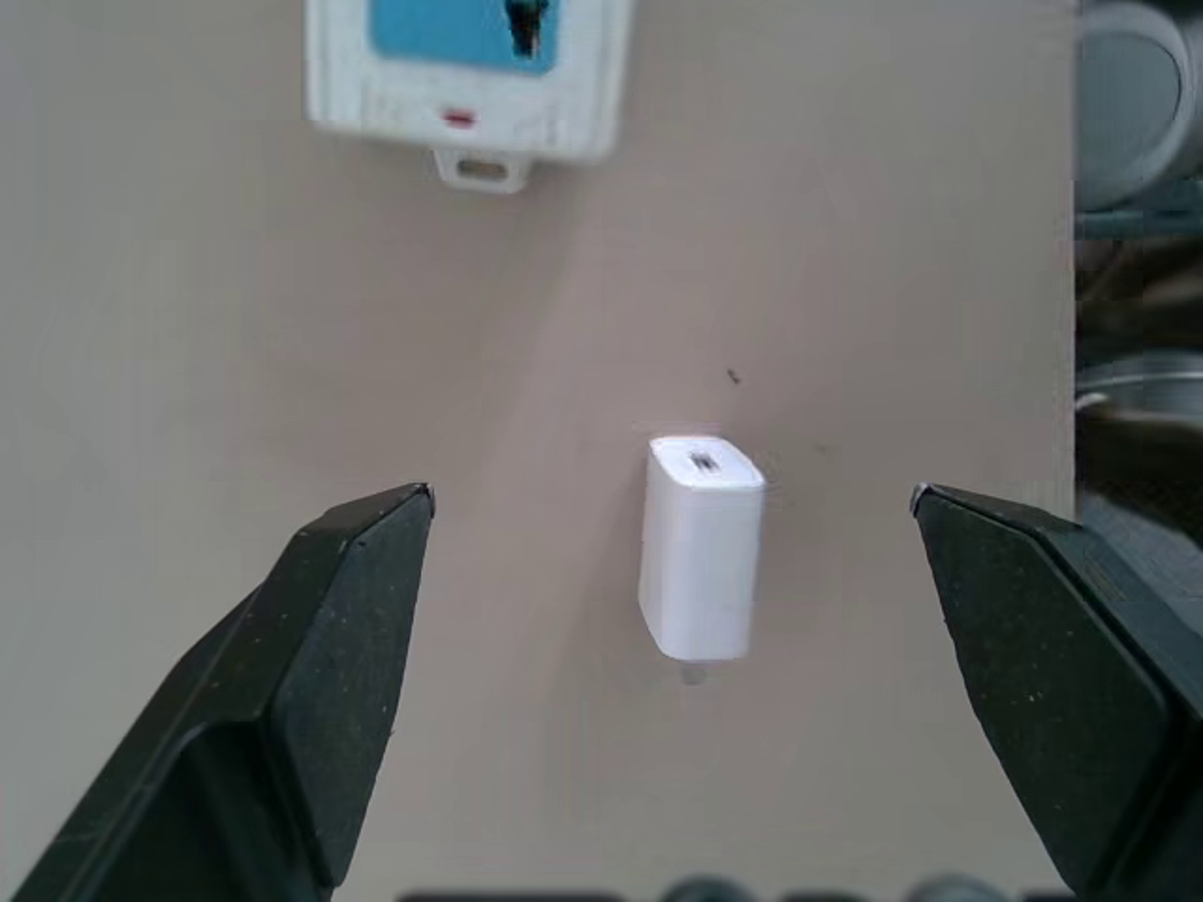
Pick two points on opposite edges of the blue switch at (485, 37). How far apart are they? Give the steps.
Physical size ≈ 3.2 cm
Edge pixels: (371, 37), (557, 37)
Size in the image = 557 − 371 = 186 px
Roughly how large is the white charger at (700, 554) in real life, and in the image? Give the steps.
Physical size ≈ 5.8 cm
Edge pixels: (693, 660), (709, 437)
Size in the image = √((709 − 693)² + (660 − 437)²) = 224 px
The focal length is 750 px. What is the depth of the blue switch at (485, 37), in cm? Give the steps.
Distance from the camera = focal length × physical size ÷ size in the image = 750 × 3.2 ÷ 186 = 12.9 cm
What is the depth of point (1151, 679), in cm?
6.2
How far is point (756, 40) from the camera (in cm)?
16.9
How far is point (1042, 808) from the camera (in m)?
0.076
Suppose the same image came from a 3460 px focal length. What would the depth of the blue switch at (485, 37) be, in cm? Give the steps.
Distance from the camera = focal length × physical size ÷ size in the image = 3460 × 3.2 ÷ 186 = 59.5 cm
